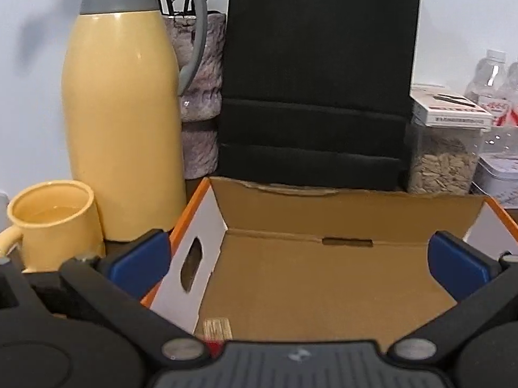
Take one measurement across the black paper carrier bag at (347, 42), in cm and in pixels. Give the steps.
Actual span ≈ 25.0 cm
Endpoints: (226, 33), (414, 48)
Apparent span = √((414 − 226)² + (48 − 33)²) = 189 px
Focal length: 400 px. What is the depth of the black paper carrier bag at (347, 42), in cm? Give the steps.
Distance = focal length × actual span / apparent span = 400 × 25.0 / 189 = 52.9 cm
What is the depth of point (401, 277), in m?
0.391
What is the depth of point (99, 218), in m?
0.392
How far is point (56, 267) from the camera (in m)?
0.311
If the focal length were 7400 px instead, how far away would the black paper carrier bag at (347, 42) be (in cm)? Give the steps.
Distance = focal length × actual span / apparent span = 7400 × 25.0 / 189 = 978.8 cm
